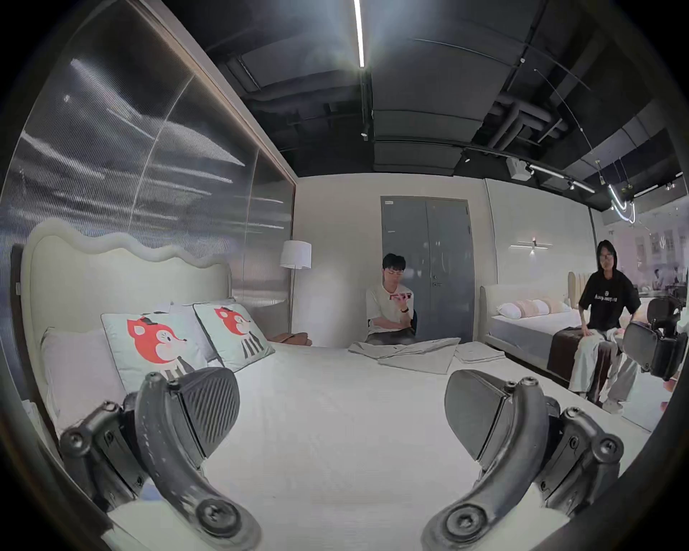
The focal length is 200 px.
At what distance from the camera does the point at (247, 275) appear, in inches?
75.0 in
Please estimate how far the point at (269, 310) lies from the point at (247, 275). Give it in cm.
57.8 cm
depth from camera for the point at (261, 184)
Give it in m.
2.125 m
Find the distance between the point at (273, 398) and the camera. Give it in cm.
64.6 cm
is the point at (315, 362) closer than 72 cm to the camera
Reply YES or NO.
NO
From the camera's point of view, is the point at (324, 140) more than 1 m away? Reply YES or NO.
YES
